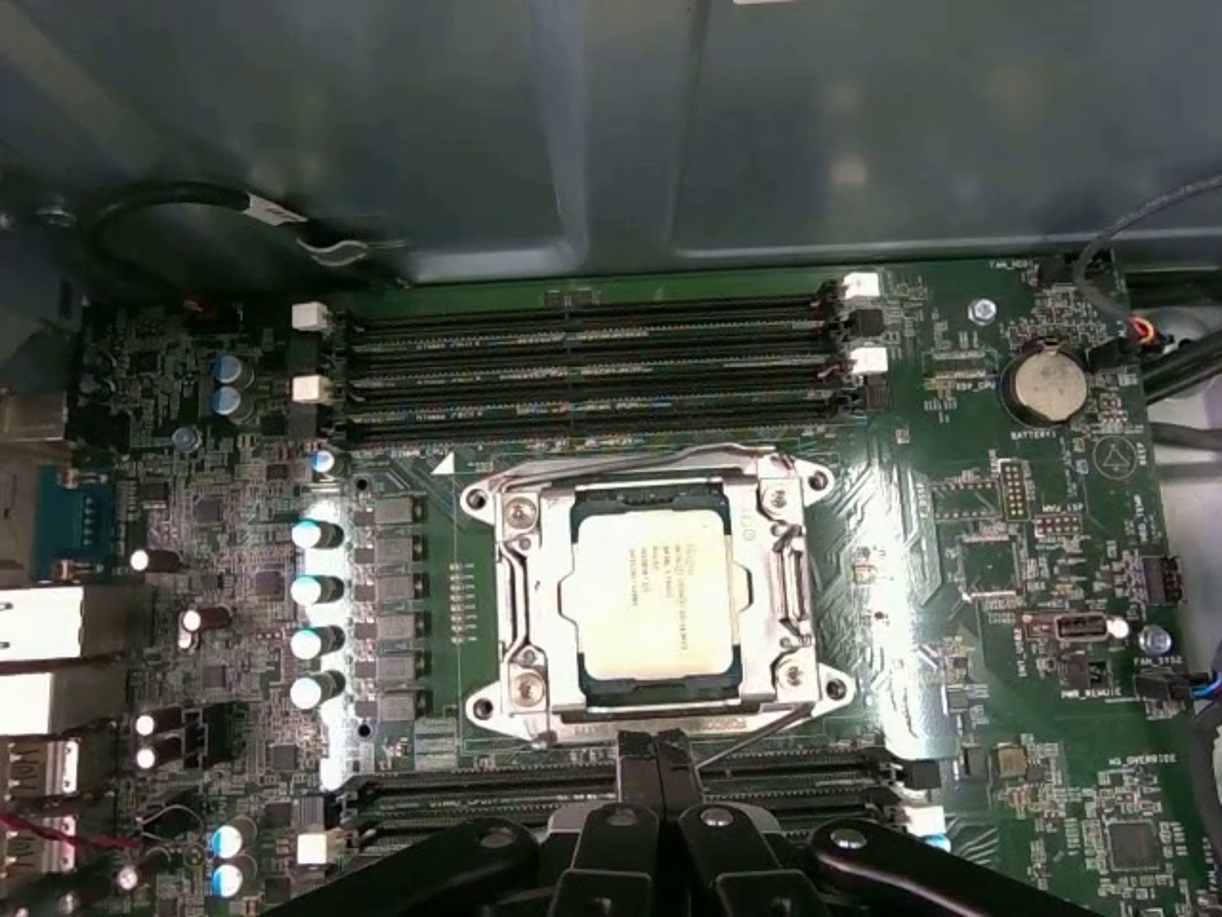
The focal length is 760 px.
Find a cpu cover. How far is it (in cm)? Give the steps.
Pixel: (524, 575)
Opposite edges: (498, 607), (810, 581)
Size in the image = √((810 − 498)² + (607 − 581)²) = 313 px
Actual size ≈ 8.3 cm
Distance = focal length × actual size / size in the image = 760 × 8.3 / 313 = 20.2 cm
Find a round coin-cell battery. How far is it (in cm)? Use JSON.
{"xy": [1043, 384], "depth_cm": 20.7}
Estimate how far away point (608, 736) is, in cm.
19.9
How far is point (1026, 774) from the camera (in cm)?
19.7
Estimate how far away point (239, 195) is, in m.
0.169
